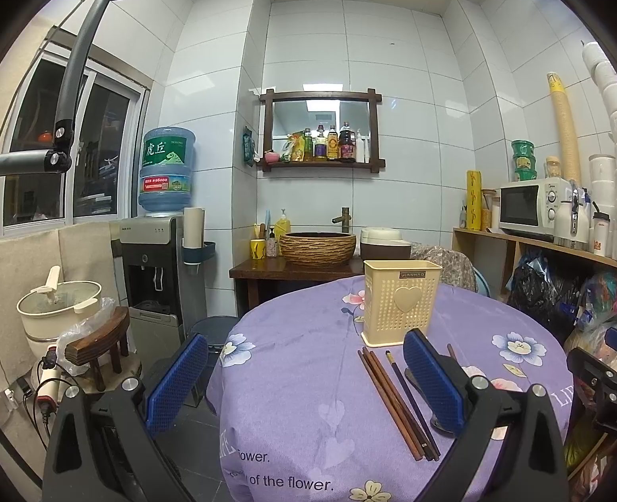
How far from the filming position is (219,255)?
3.727ft

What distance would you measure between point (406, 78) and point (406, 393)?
71.49 inches

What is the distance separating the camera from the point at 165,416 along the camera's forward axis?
0.199 feet

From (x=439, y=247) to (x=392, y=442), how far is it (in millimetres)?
985

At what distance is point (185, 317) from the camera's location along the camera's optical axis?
957 millimetres

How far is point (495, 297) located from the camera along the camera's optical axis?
1.09 meters

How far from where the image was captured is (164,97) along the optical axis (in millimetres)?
1040

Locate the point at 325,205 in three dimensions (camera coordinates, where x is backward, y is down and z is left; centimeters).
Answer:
(-146.4, -27.8, -10.5)

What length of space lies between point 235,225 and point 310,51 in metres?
1.36

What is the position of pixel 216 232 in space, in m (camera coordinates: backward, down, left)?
(-1.122, -0.091, 0.442)

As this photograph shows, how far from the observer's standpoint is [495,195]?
1.08m

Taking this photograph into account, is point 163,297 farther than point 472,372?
Yes

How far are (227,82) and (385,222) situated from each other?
1.23m

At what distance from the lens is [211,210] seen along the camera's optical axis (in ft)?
3.63

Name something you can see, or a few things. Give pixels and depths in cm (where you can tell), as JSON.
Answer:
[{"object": "woven basin", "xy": [319, 243], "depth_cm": 106.0}, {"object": "water dispenser", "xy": [161, 269]}, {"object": "pot", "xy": [58, 305]}, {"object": "chopsticks", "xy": [392, 397], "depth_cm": 28.0}]

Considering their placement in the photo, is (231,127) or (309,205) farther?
(309,205)

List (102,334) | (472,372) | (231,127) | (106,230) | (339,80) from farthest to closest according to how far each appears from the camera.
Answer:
(339,80)
(231,127)
(106,230)
(102,334)
(472,372)

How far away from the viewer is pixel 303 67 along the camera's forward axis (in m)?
1.34
